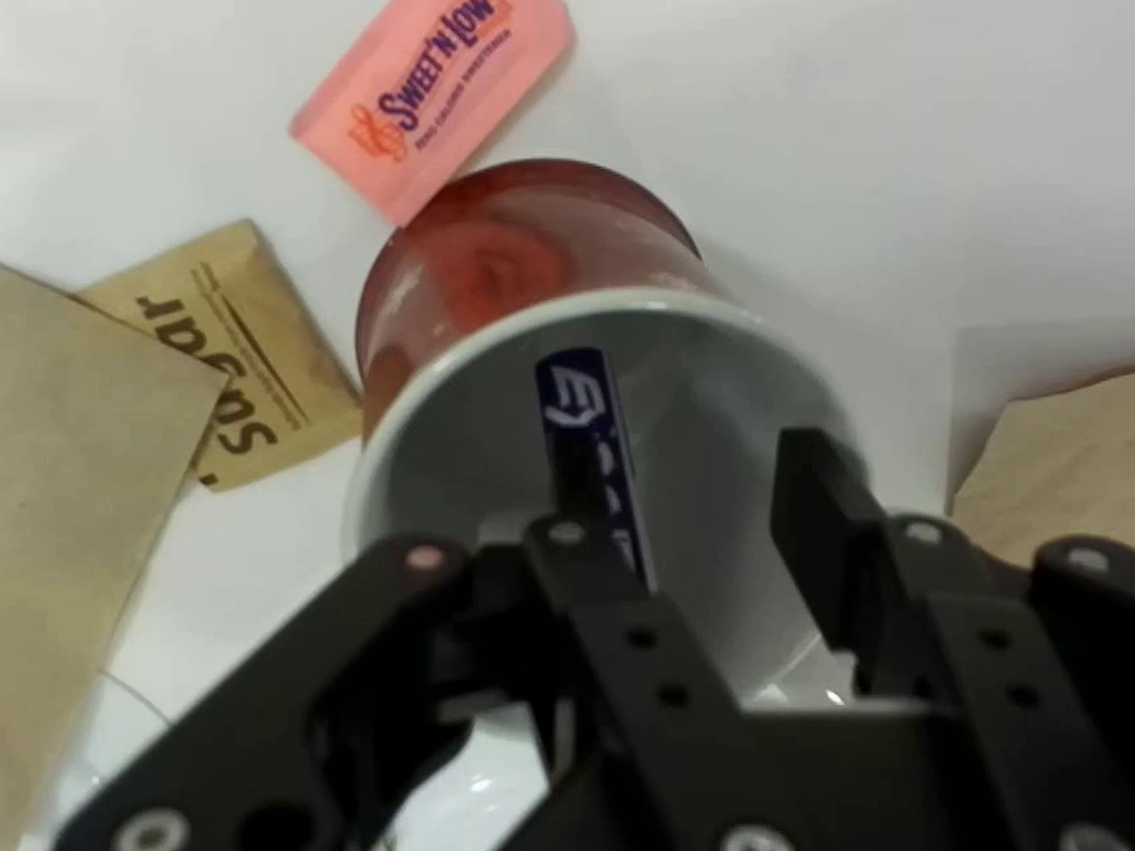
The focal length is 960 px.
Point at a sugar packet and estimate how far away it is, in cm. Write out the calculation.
Pixel: (232, 357)
Endpoints: (164, 251), (293, 466)
Size in pixels = √((293 − 164)² + (466 − 251)²) = 251 px
Actual size ≈ 6.3 cm
Depth = focal length × actual size / size in pixels = 960 × 6.3 / 251 = 24.1 cm
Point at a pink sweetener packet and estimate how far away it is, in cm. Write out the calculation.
Pixel: (441, 69)
Endpoints: (375, 18), (498, 127)
Size in pixels = √((498 − 375)² + (127 − 18)²) = 164 px
Actual size ≈ 3.4 cm
Depth = focal length × actual size / size in pixels = 960 × 3.4 / 164 = 19.9 cm
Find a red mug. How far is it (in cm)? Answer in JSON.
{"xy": [584, 232], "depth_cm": 18.1}
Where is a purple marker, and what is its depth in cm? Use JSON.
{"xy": [579, 387], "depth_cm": 19.3}
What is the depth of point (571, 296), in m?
0.149
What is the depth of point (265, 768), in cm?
8.5
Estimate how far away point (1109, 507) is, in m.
0.285
